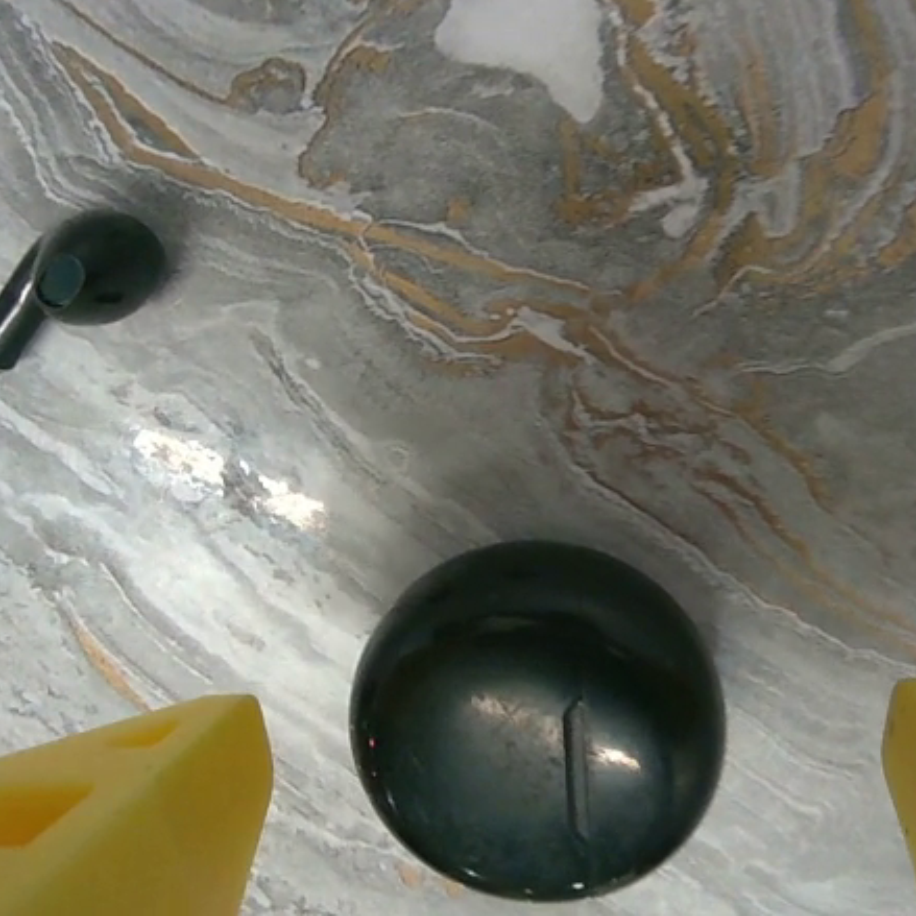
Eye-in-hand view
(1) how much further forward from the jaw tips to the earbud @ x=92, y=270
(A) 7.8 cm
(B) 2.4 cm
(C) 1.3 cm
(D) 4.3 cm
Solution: B
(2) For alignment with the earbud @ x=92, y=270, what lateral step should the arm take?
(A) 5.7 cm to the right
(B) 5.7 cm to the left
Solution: B
